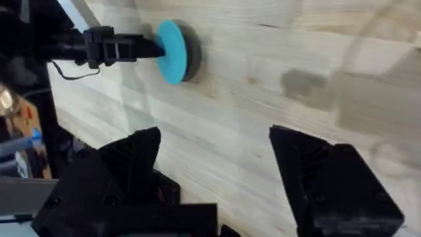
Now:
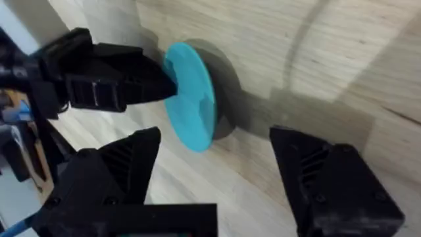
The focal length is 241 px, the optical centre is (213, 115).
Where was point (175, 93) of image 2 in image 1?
[164, 54]
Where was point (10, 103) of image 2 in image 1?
[20, 135]
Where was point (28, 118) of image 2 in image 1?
[39, 143]
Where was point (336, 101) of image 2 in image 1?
[240, 28]
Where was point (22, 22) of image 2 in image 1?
[81, 14]
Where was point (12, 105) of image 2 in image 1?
[23, 136]
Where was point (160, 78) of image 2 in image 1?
[154, 46]
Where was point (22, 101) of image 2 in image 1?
[34, 129]
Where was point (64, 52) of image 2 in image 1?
[102, 29]
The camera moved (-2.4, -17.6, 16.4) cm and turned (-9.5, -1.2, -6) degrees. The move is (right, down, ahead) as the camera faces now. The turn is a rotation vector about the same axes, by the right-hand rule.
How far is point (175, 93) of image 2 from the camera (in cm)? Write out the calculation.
In image 1: (164, 54)
Lens distortion: small
Without the rotation = (164, 54) rotated by (9.5, 1.2, 6) degrees = (176, 5)
Shift in y = 5 − 93 = -88 px
Pixels from centre = 5 − 115 = -110 px
Depth = (focal length × move down − pixels from centre × move ahead) / shift = (241 × (-17.6) − (-110) × 16.4) / (-88) = (-4241.6 − (-1804)) / (-88) = -2437.6 / (-88) = 27.7 cm
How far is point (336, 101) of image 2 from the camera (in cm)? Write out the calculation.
In image 1: (240, 28)
Lens distortion: small
Without the rotation = (240, 28) rotated by (9.5, 1.2, 6) degrees = (259, -17)
Shift in y = -17 − 101 = -118 px
Pixels from centre = -17 − 115 = -132 px
Depth = (focal length × move down − pixels from centre × move ahead) / shift = (241 × (-17.6) − (-132) × 16.4) / (-118) = (-4241.6 − (-2164.8)) / (-118) = -2076.8 / (-118) = 17.6 cm
